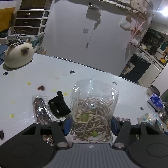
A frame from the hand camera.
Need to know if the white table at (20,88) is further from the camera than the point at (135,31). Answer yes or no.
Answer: no
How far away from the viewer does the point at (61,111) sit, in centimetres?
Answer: approximately 29 centimetres
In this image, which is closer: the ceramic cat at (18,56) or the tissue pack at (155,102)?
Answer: the ceramic cat
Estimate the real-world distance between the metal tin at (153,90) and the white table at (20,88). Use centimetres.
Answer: approximately 81 centimetres
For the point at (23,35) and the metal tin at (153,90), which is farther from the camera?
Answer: the point at (23,35)
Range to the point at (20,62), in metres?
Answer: approximately 0.39 metres
